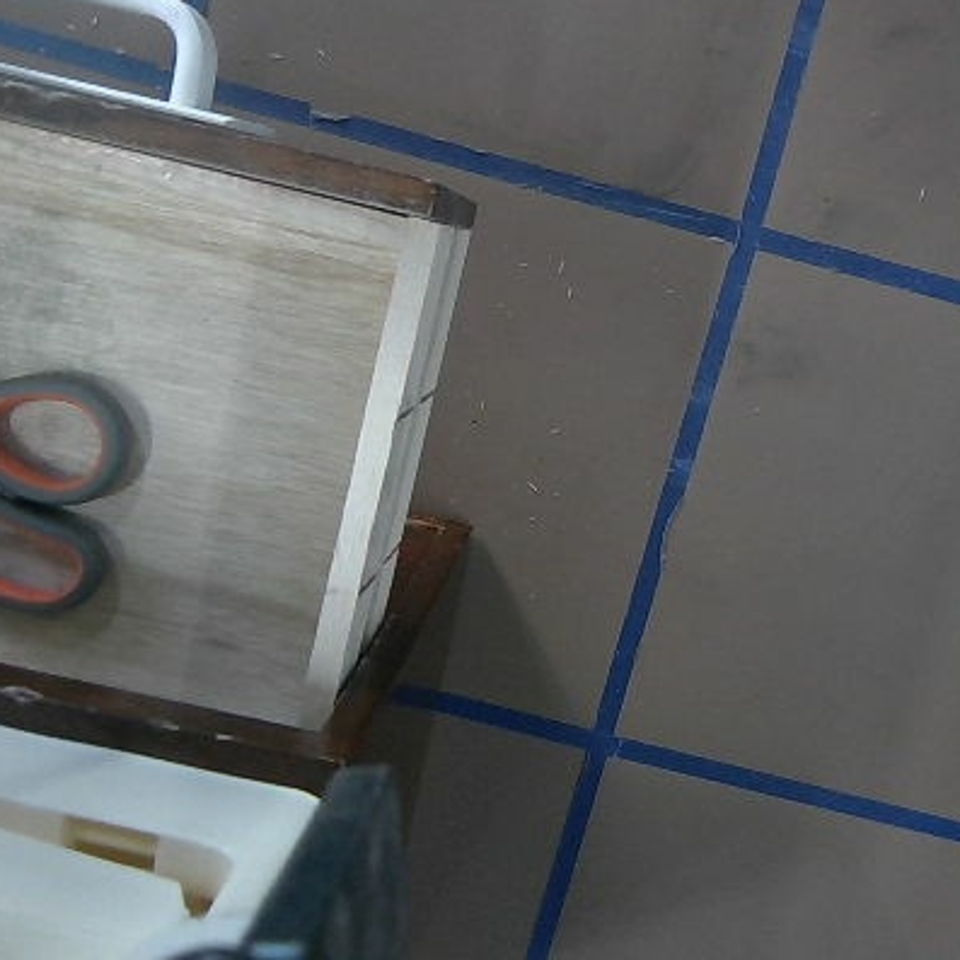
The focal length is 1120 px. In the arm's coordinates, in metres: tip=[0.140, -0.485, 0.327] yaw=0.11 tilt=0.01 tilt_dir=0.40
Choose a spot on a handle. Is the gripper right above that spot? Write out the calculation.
Handle: pixel (32, 559)
Where the gripper would land: (671, 440)
Offset right in the picture ≈ -0.207 m
Offset up in the picture ≈ -0.012 m
Picture right, in the arm's axes = (cos(yaw), sin(yaw)) = (cos(0.11), sin(0.11)) = (0.994, 0.110)
Picture up, in the arm's axes = (-sin(yaw), cos(yaw)) = (-0.110, 0.994)
Move = offset right × picture right + offset up × picture up = -0.207 × (0.994, 0.110) + (-0.012) × (-0.110, 0.994) = (-0.204, -0.035) m
Goal = tip + move = (0.140, -0.485) + (-0.204, -0.035) = (-0.064, -0.520) m
Distance to move = √((-0.204)² + (-0.035)²) = 0.207 m
Lined up (within 0.02 m)? 0.207 ≥ 0.02, so no
